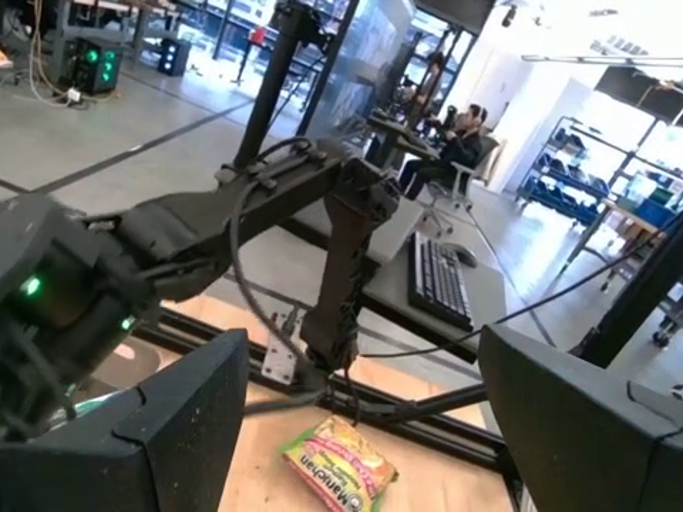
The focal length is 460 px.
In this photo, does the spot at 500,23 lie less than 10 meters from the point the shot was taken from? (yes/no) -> yes
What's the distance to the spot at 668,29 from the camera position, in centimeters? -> 416.7 centimeters
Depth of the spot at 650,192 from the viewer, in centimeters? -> 475.6 centimeters
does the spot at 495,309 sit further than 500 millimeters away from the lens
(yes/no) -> yes
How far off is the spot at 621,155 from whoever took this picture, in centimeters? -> 501.9 centimeters
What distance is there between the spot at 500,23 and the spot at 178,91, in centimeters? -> 369.4 centimeters
